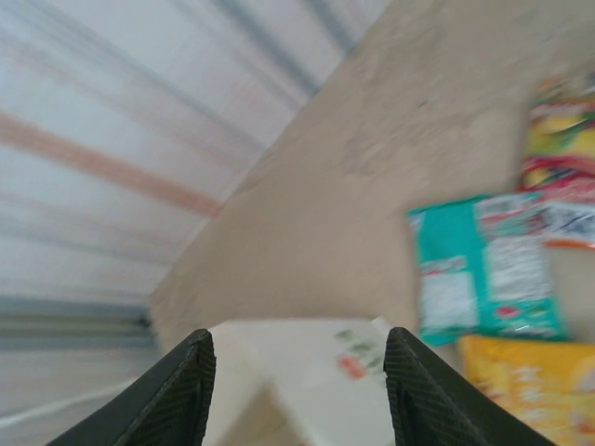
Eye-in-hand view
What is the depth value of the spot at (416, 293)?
Around 42.6 cm

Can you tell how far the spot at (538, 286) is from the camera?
Around 33.6 cm

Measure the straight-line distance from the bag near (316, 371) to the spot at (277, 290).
Around 29.4 cm

